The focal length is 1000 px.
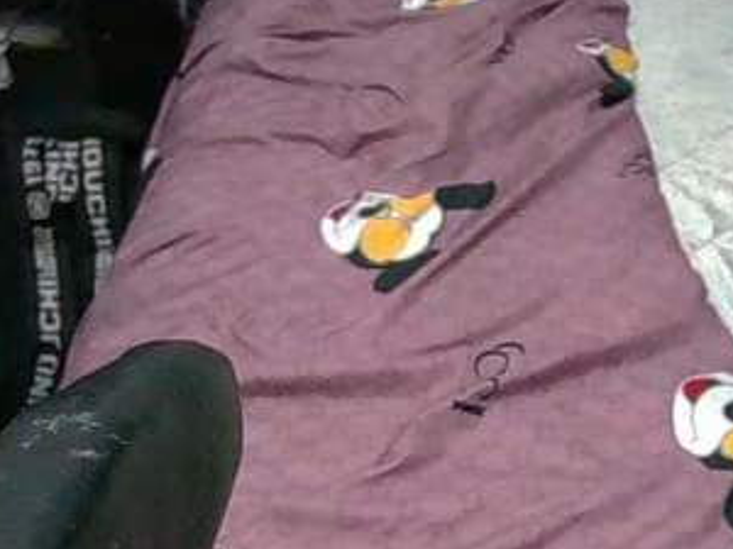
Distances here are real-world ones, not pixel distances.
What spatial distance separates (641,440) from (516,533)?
0.101 m

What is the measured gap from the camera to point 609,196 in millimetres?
765

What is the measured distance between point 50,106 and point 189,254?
0.475m

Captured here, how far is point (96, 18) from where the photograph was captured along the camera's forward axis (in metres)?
1.140

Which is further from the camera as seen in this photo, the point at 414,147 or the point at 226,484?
the point at 414,147

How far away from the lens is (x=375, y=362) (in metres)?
0.625

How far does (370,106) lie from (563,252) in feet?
0.866

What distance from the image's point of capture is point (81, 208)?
1.138m

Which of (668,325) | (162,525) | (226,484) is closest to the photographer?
(162,525)

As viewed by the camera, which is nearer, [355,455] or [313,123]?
[355,455]

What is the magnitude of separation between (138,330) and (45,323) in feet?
1.626

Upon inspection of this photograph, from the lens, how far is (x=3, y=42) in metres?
1.109

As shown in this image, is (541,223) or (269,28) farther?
(269,28)

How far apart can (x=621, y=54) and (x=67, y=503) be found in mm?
935

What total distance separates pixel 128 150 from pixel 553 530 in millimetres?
787

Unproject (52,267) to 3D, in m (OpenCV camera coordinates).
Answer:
(-0.339, -0.006, 1.143)

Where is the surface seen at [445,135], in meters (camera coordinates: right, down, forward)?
(0.066, -0.113, 0.826)

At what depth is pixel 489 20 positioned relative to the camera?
3.334 feet

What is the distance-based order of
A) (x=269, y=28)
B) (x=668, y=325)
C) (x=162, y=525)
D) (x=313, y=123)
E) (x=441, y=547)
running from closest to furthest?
(x=162, y=525) < (x=441, y=547) < (x=668, y=325) < (x=313, y=123) < (x=269, y=28)

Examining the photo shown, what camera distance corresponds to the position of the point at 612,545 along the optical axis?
19.48 inches

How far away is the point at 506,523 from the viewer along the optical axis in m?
0.514

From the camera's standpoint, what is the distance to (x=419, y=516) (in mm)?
524

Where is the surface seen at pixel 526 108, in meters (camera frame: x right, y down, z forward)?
(0.139, -0.143, 0.866)
